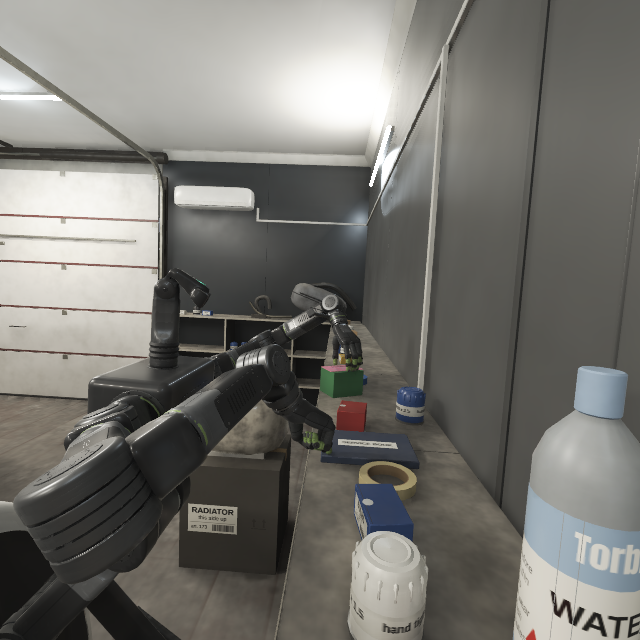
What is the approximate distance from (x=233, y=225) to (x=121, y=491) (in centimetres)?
404.5

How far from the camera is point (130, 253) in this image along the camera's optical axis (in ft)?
13.39

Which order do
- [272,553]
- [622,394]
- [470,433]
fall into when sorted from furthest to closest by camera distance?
[272,553] > [470,433] > [622,394]

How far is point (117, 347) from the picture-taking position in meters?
4.18

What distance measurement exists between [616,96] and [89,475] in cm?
65.3

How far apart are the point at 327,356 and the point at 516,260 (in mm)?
1352

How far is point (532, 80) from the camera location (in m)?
0.58

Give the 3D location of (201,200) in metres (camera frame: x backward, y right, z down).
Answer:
(-3.888, -1.279, -1.290)

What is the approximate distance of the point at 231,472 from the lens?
1.78m

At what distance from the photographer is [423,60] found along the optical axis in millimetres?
1447

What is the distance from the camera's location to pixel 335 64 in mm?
2331

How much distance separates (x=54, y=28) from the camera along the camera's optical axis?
6.951ft

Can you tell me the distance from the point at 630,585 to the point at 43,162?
18.054 feet

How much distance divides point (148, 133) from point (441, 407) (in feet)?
12.80

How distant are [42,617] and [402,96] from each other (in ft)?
8.01

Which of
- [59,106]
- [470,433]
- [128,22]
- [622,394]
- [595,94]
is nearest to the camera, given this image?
[622,394]

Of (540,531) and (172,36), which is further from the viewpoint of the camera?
(172,36)

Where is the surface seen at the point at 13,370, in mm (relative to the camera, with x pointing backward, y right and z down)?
(-4270, -3632, 598)

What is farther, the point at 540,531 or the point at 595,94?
the point at 595,94

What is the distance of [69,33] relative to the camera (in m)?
2.16

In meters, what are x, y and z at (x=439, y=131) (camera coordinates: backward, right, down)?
(-1.056, 0.350, -0.553)

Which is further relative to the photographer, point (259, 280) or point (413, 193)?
point (259, 280)

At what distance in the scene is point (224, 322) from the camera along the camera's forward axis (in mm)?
4193
